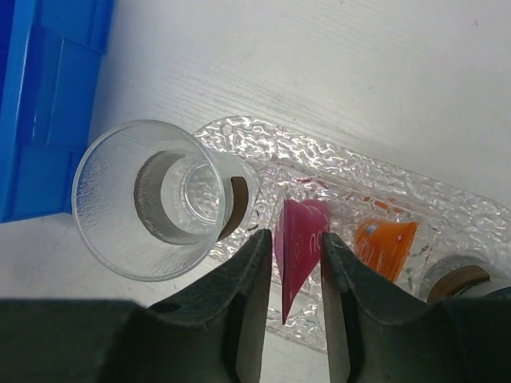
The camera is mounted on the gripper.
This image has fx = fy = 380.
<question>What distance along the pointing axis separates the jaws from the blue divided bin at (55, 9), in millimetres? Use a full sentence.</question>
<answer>Measured along the approach axis, the fingertips are short of the blue divided bin at (55, 9) by 166 millimetres.</answer>
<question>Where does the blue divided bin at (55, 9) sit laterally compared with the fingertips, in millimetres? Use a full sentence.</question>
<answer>The side offset from the fingertips to the blue divided bin at (55, 9) works out to 158 millimetres to the left.</answer>
